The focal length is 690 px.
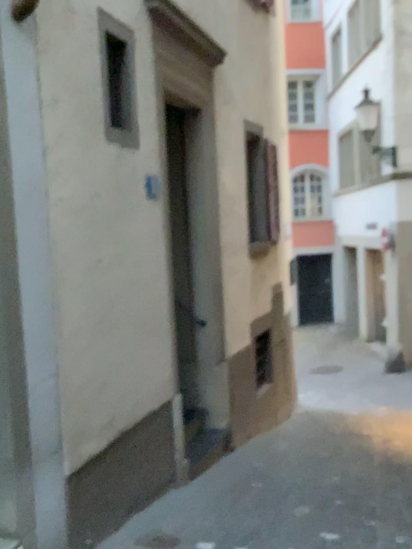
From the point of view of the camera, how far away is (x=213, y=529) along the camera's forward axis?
4055 millimetres

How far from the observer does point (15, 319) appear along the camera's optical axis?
3124mm

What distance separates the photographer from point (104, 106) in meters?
4.02

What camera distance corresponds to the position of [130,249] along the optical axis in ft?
14.2

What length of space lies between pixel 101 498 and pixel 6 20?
2.57 m

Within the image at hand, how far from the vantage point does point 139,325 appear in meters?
4.49

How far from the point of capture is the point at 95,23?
155 inches

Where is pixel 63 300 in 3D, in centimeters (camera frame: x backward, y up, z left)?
(-349, -13, 73)

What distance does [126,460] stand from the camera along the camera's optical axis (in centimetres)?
426

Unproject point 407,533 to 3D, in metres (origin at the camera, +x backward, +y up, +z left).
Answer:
(-4.15, -1.54, -1.20)

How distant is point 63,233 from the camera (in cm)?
350

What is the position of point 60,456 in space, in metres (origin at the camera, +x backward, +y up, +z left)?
(-3.39, -0.90, 0.72)

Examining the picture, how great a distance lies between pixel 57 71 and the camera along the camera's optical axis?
346 cm
